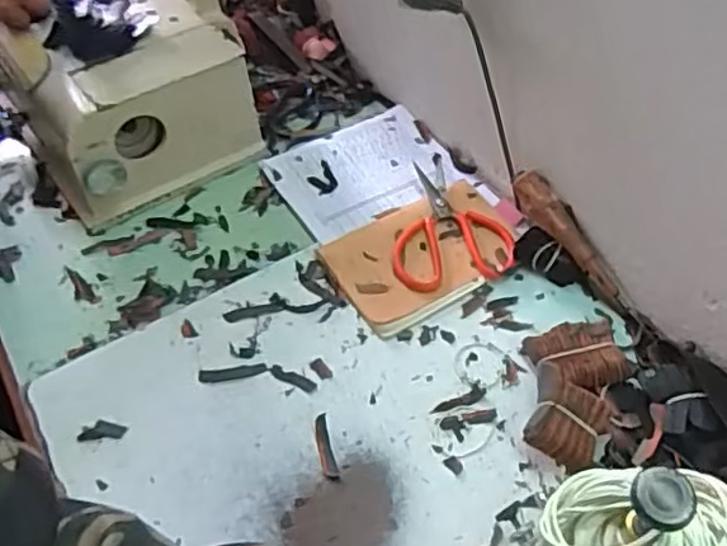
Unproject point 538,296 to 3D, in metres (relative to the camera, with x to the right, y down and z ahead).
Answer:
(0.188, 0.023, 0.776)

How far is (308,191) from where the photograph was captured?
910 millimetres

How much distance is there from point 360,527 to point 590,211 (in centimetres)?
37.6

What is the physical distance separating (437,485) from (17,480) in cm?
37.5

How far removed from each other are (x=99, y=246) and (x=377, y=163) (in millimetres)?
334

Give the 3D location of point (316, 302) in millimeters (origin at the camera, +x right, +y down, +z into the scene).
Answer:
(-46, 29, 794)

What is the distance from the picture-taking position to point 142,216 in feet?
2.956

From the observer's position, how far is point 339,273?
2.639 feet

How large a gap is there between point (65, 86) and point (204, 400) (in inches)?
15.22

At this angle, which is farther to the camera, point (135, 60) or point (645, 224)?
point (135, 60)

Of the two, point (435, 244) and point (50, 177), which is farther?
point (50, 177)

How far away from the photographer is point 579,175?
74.3cm

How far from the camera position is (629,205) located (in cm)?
70.6

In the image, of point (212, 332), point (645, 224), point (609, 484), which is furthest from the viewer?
point (212, 332)

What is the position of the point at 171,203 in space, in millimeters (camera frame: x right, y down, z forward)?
(-223, -85, 909)

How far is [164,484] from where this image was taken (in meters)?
0.680

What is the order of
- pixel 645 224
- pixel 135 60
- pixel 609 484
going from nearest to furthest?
1. pixel 609 484
2. pixel 645 224
3. pixel 135 60

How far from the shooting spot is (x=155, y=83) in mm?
839

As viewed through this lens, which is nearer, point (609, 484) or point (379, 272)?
point (609, 484)

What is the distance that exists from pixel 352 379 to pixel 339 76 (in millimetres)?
494

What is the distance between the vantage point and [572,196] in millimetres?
751

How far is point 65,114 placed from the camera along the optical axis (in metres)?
0.843

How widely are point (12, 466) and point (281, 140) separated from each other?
66.0cm
